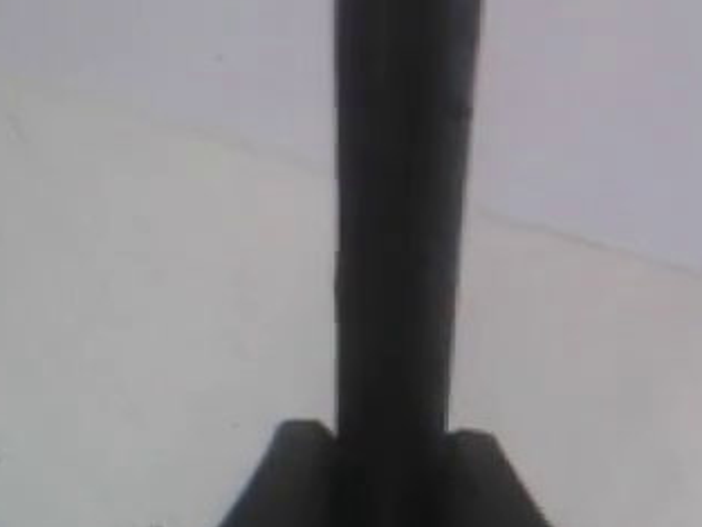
Distance of point (319, 516) from the lens?
Answer: Roughly 100 millimeters.
For this image, is point (234, 261) less than 80 millimeters away from the camera? Write 1 for yes and 0 for no.
Answer: 0
Tell me the distance from the camera to point (691, 241).
Answer: Roughly 214 millimeters.
What's the camera depth reading for point (146, 207)?
Answer: Roughly 188 millimeters.
